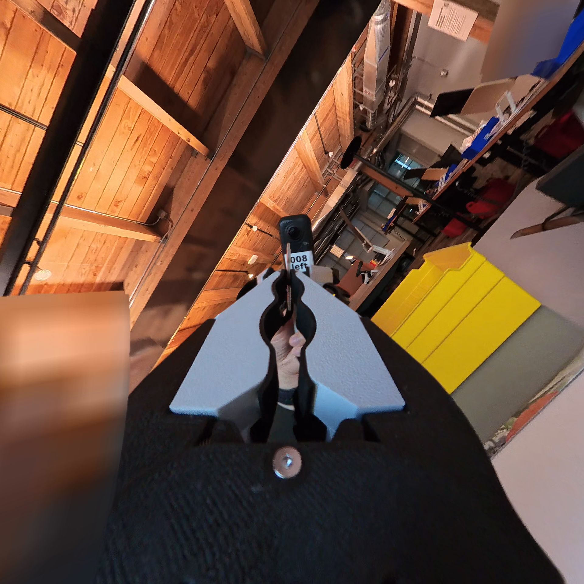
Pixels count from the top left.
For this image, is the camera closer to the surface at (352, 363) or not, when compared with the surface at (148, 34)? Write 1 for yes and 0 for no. 1
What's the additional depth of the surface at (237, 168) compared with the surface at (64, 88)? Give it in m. 1.43 m
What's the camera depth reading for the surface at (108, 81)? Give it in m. 1.86 m
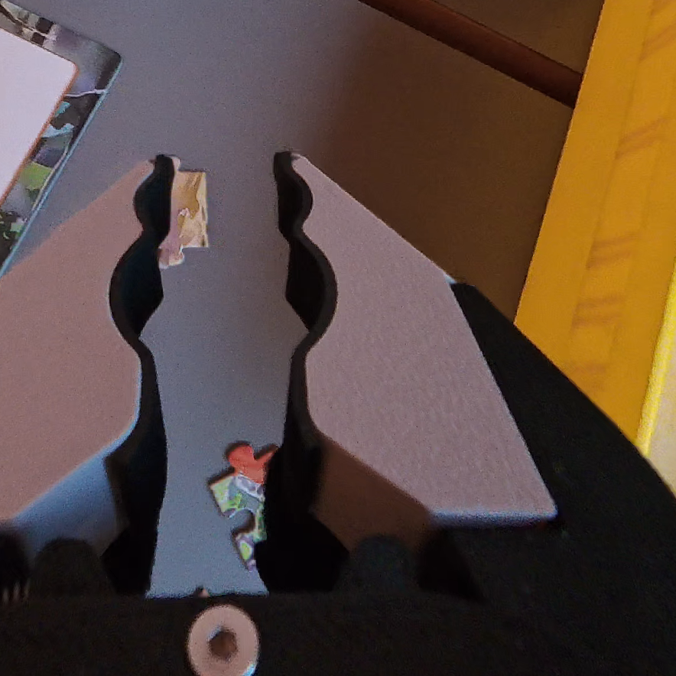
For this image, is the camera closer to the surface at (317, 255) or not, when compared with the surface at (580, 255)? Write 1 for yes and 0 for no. 1
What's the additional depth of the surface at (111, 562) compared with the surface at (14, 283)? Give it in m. 0.15 m
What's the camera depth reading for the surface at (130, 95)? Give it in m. 0.25 m
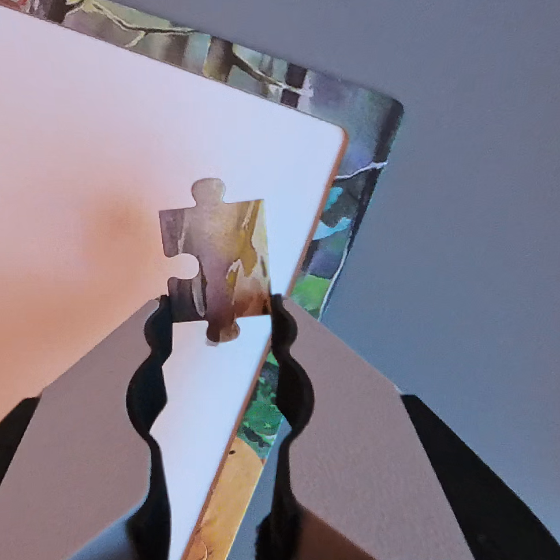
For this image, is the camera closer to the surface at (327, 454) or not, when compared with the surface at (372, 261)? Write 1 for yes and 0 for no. 1
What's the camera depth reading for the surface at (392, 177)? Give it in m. 0.17 m
